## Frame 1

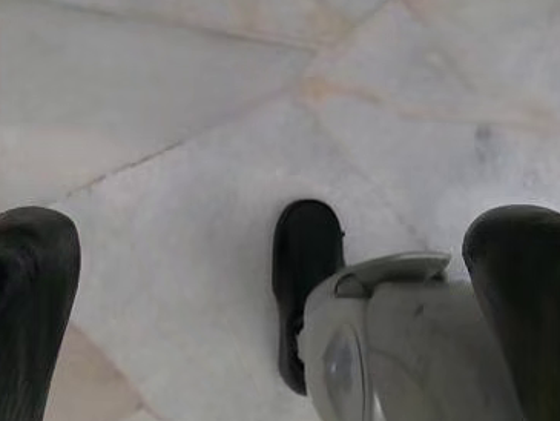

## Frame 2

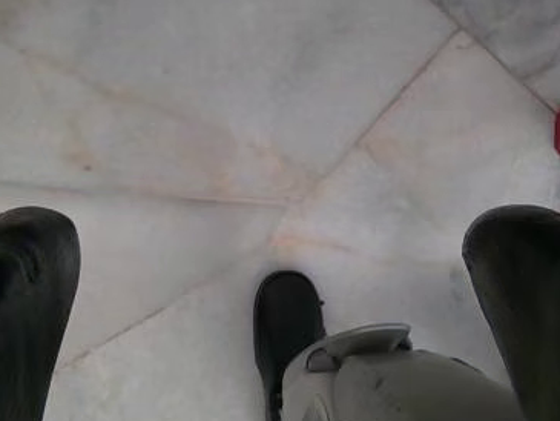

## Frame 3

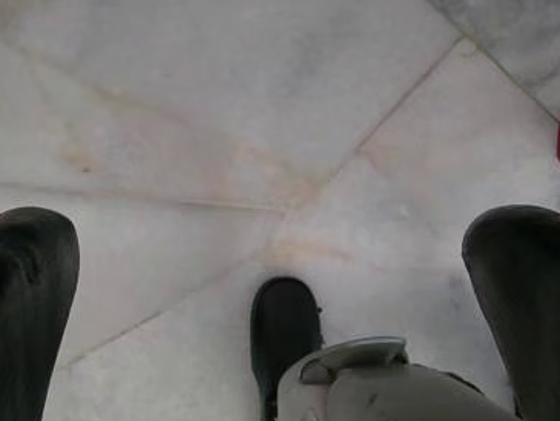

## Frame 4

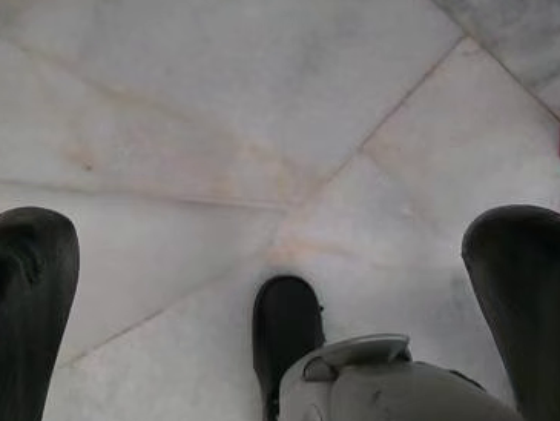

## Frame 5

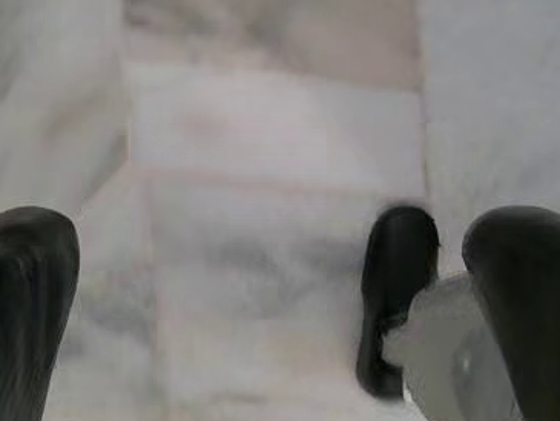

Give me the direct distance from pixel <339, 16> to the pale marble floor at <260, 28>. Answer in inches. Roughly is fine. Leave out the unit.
3

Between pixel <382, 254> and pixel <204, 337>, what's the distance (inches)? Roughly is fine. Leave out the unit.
8

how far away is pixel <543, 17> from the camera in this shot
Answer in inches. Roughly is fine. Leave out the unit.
26

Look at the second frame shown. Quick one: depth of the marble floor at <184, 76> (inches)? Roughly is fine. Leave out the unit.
25

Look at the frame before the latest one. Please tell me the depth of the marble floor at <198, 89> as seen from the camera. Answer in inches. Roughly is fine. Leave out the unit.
25

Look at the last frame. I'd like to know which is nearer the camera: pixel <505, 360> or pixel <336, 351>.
pixel <505, 360>

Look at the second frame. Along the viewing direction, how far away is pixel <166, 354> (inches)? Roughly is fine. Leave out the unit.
25

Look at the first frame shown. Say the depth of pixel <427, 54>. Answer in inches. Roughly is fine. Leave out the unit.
25

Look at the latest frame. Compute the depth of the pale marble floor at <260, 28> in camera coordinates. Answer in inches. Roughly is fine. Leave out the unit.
25

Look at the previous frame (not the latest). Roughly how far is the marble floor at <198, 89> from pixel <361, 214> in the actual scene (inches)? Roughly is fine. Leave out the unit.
8

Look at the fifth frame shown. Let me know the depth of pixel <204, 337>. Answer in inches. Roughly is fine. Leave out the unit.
25

